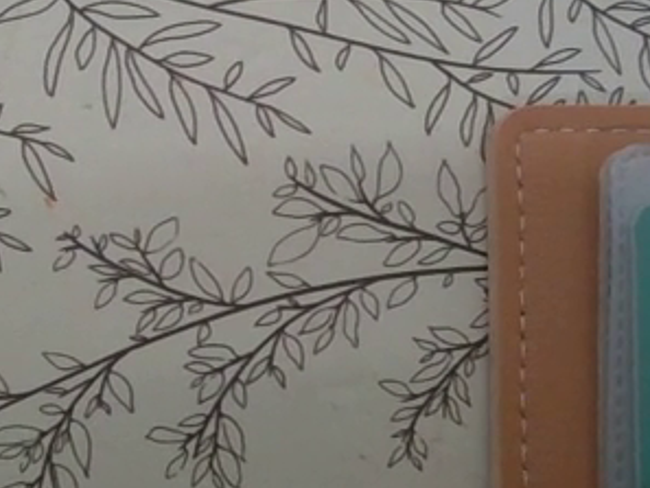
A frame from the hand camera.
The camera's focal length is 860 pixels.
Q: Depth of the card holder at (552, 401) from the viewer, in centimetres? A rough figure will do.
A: 11 cm.
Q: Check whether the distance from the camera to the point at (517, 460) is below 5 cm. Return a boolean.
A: False
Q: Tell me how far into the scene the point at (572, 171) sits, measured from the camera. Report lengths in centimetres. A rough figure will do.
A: 11 cm.
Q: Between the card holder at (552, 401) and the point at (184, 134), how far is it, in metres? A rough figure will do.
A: 0.05 m.
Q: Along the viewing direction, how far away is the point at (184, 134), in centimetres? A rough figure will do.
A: 10 cm.
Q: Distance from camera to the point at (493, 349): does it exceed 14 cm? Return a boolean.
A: False
